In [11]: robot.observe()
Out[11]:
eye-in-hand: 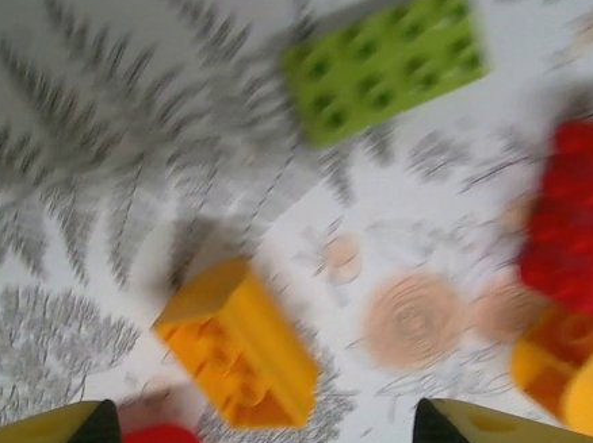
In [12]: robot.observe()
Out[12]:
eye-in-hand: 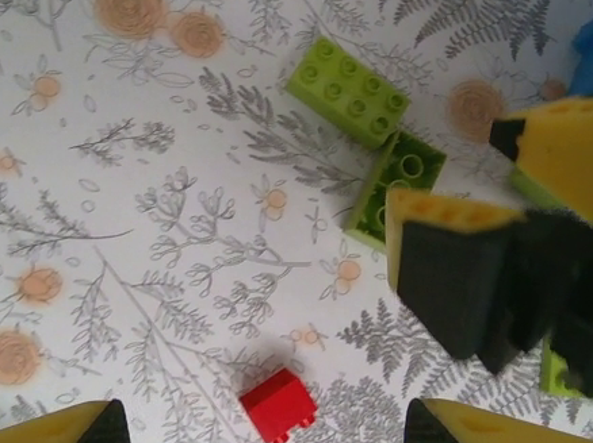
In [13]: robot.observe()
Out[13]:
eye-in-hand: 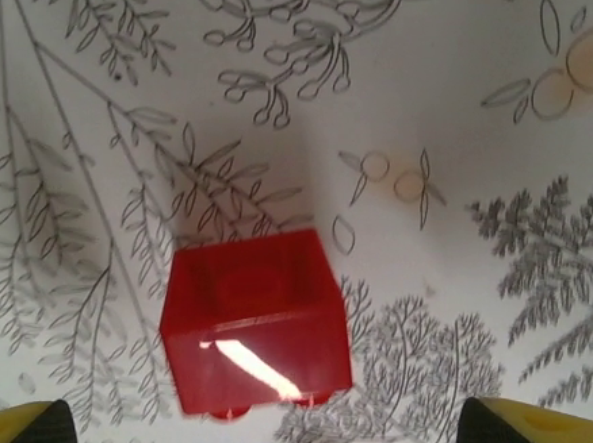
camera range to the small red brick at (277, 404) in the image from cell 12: 25.7 cm
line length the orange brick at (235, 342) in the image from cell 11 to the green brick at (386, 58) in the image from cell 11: 9.8 cm
